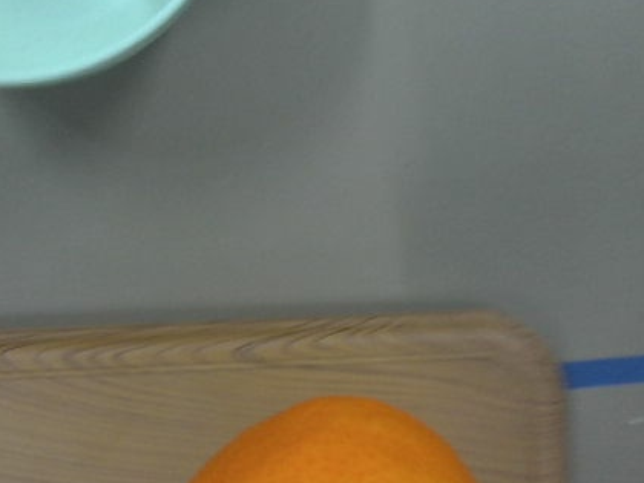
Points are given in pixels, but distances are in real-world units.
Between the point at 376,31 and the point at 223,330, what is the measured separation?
0.127 meters

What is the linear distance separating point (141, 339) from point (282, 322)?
52 millimetres

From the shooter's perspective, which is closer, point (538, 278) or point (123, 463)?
point (123, 463)

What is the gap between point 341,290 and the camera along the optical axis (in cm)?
27.1

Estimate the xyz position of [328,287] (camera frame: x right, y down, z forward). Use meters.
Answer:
(0.002, 0.017, 0.271)

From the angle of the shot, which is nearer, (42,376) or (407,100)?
(42,376)

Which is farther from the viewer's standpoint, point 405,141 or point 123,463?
point 405,141

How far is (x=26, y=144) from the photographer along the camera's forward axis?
0.260 metres

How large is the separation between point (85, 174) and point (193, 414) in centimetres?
9.7

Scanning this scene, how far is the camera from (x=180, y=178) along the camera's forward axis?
265 mm

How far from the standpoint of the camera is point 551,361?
0.889ft

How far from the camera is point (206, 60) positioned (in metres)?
0.265

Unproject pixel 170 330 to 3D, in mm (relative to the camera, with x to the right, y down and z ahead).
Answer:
(-55, 33, 260)

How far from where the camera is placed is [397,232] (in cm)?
27.3

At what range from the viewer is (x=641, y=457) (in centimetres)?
28.4

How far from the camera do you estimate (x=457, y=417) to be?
262mm

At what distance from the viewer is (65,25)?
0.252 m

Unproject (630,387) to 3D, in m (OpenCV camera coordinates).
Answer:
(0.118, 0.055, 0.283)

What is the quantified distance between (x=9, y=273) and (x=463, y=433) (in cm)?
17.6

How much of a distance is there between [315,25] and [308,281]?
0.097 m

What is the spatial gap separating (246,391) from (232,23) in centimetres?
13.6
